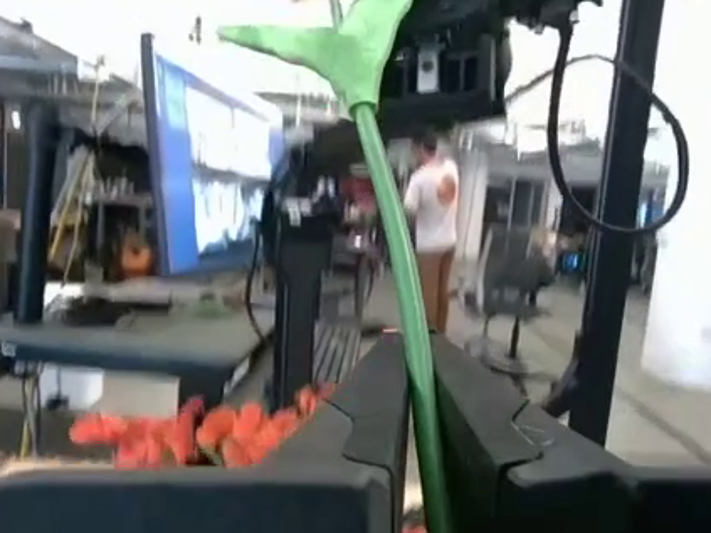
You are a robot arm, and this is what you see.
**Question:** Of point column 131, row 143 and point column 555, row 360, which lies nearer to the camera? Answer in a sentence.
**Answer:** It looks like point column 131, row 143 is nearer.

**Question:** Work out whether point column 491, row 74 or point column 217, row 174 is the more distant one. Tell me briefly.
**Answer:** Probably point column 217, row 174.

**Question:** Which object has the greater depth, point column 466, row 323 or point column 286, row 486? Answer in a sentence.
**Answer:** It's point column 466, row 323.

**Question:** depth from camera for point column 26, row 14
Tell me briefly.
**Answer:** Estimated at 376.4 centimetres.

**Question:** Taking depth into account, what's the distance between point column 466, row 323 and point column 555, row 360? Tell me briefly.
**Answer:** approx 81.5 centimetres

